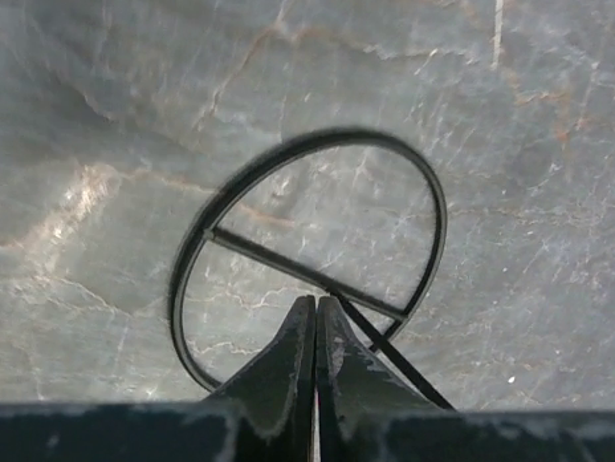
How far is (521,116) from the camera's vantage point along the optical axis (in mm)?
256

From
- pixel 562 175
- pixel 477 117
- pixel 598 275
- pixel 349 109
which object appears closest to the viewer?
pixel 349 109

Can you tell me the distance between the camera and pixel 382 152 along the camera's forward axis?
22.3 centimetres

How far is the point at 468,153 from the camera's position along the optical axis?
0.250m

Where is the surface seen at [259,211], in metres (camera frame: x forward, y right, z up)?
(0.205, -0.019, 0.008)

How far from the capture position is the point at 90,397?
209 millimetres

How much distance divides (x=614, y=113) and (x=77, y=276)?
0.972 feet

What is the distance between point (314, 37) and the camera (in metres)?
0.181

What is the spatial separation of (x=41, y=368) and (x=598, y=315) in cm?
42.7

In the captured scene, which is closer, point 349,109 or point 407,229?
point 349,109

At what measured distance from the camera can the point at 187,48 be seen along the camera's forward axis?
162 mm

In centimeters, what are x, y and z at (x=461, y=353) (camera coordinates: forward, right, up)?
(34.6, 10.5, -8.3)

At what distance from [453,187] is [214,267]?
126mm

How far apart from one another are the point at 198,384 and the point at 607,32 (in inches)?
10.46

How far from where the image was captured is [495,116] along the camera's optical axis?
24.7 cm

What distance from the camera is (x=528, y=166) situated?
0.918ft

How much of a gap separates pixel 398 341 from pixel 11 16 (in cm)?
24.1

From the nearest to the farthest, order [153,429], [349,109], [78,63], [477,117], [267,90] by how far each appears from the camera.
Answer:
[153,429], [78,63], [267,90], [349,109], [477,117]

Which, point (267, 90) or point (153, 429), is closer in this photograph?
point (153, 429)

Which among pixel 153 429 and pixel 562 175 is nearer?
pixel 153 429

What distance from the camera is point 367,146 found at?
217mm

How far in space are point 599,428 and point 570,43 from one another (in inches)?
10.36

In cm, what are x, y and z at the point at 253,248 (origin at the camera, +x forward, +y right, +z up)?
(21.2, -2.2, -0.7)
